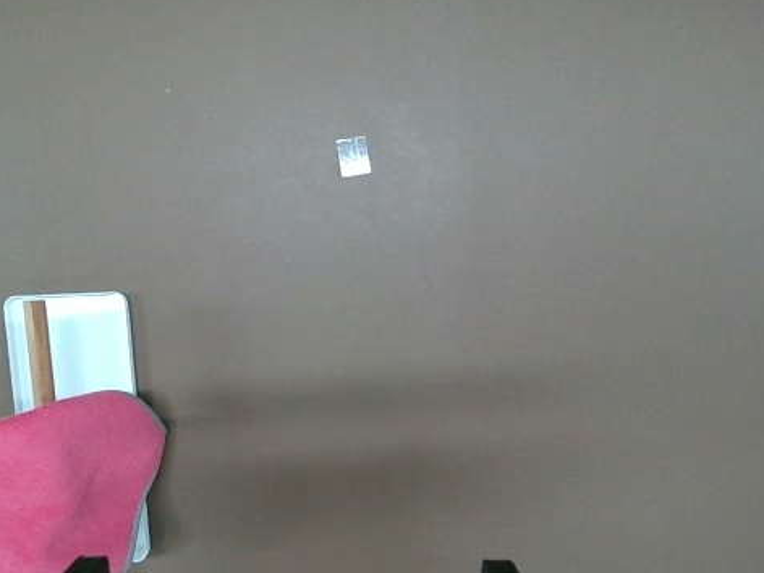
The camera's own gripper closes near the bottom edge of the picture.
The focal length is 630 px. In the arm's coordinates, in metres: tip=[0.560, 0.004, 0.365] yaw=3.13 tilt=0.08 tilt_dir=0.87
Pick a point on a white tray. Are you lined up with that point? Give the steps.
White tray: pixel (91, 326)
Spot straight below the gripper: (348, 342)
Offset right in the picture ≈ -0.218 m
Offset up in the picture ≈ 0.017 m
Picture right, in the arm's axes = (cos(yaw), sin(yaw)) = (cos(3.13), sin(3.13)) = (-1.000, 0.012)
Picture up, in the arm's axes = (-sin(yaw), cos(yaw)) = (-0.012, -1.000)
Move = offset right × picture right + offset up × picture up = -0.218 × (-1.000, 0.012) + 0.017 × (-0.012, -1.000) = (0.218, -0.020) m
Target = tip + move = (0.560, 0.004) + (0.218, -0.020) = (0.778, -0.016) m
Length of the move = √(0.218² + (-0.020)²) = 0.219 m
Lined up (within 0.02 m)? 0.219 ≥ 0.02, so no
